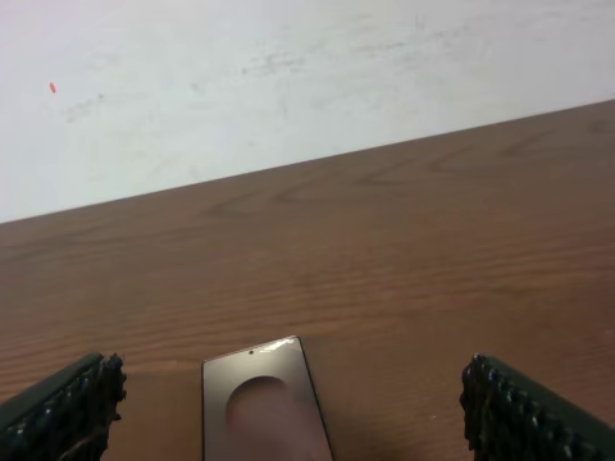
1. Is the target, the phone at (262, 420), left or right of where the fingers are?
left
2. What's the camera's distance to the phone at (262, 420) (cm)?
26.9 cm
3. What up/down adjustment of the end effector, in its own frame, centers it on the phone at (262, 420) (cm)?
15.6 cm down
